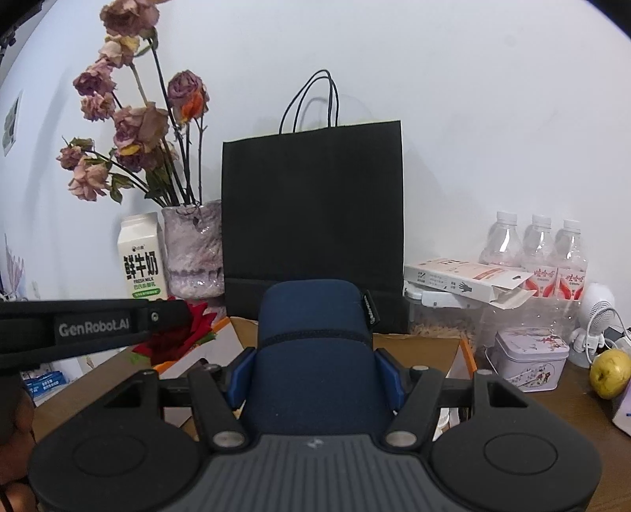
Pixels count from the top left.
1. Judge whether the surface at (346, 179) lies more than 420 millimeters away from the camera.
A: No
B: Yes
A
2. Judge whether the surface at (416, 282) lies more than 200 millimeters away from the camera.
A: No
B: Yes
B
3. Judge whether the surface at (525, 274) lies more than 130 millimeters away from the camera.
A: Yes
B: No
A
